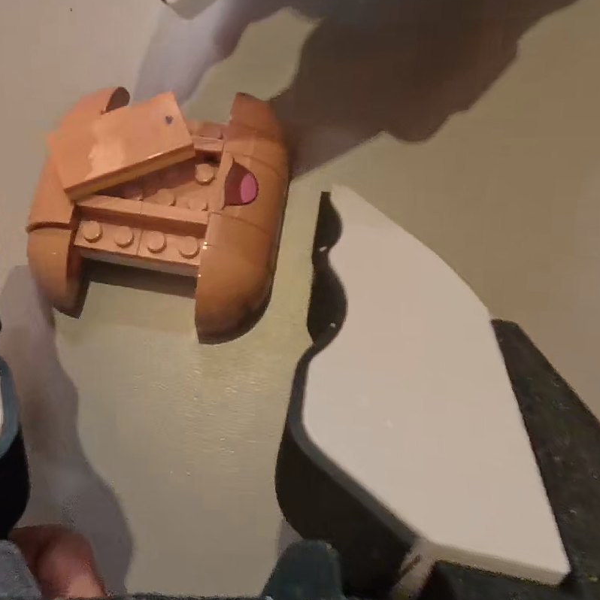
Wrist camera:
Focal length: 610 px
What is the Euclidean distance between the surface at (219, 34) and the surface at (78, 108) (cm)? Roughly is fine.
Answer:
I get 6 cm.
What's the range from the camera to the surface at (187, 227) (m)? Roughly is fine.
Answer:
I'd say 0.14 m.
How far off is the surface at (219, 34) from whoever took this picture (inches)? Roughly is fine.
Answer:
7 in or so.
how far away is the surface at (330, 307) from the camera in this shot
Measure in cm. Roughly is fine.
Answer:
10 cm.
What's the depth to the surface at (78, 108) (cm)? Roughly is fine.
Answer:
Close to 14 cm.
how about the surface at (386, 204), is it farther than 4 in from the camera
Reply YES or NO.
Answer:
YES
